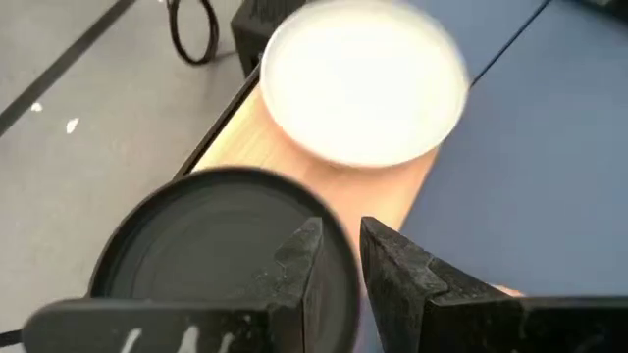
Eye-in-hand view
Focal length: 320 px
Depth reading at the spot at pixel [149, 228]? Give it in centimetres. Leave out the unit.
23.8
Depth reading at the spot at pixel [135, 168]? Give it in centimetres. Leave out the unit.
120.9
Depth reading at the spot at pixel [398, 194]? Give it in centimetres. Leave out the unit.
30.5
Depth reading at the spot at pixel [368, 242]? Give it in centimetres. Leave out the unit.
9.5
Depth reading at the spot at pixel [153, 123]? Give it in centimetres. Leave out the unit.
126.6
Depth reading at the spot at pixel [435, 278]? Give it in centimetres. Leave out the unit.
6.4
